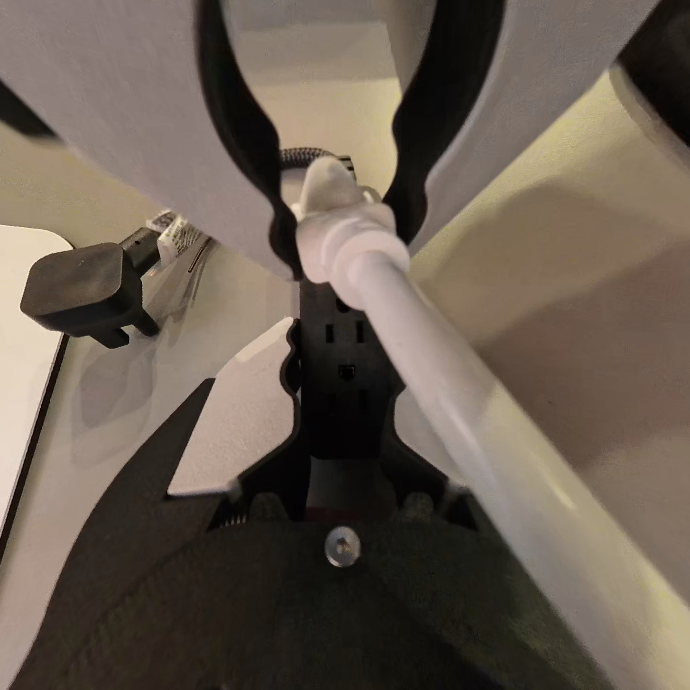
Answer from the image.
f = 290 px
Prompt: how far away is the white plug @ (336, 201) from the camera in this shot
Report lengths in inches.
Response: 2.7 in

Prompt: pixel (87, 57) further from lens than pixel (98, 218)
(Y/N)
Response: N

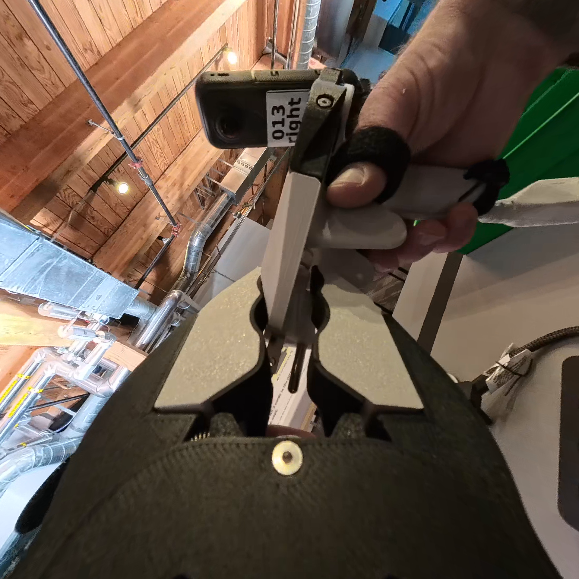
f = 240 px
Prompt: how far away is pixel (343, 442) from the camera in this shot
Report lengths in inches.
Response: 2.0 in

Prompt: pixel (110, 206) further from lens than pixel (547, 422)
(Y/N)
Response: Y

